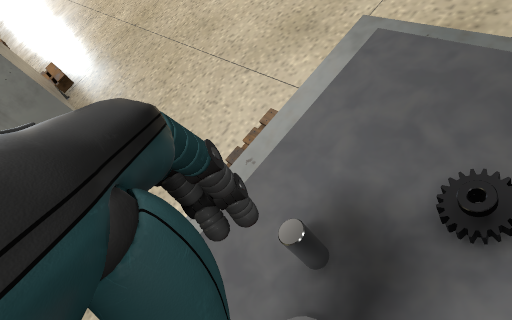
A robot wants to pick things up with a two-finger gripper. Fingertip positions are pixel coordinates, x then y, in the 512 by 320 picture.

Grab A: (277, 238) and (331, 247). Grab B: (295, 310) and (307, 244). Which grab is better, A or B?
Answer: A

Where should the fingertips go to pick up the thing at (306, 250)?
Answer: [[286, 261], [320, 225]]

